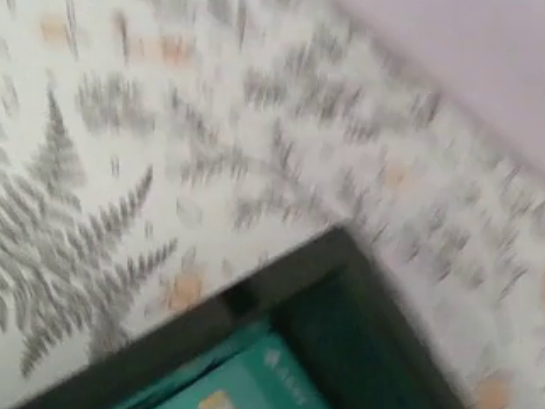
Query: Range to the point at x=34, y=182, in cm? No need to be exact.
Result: 25 centimetres or so.
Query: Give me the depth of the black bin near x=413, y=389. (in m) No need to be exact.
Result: Depth: 0.17 metres.
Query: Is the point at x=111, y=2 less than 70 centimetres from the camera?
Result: yep
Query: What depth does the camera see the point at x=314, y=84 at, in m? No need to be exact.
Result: It's roughly 0.30 metres from the lens.
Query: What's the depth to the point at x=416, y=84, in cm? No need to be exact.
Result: 31 centimetres from the camera.
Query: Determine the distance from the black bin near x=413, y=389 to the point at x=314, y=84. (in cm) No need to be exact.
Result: roughly 15 centimetres
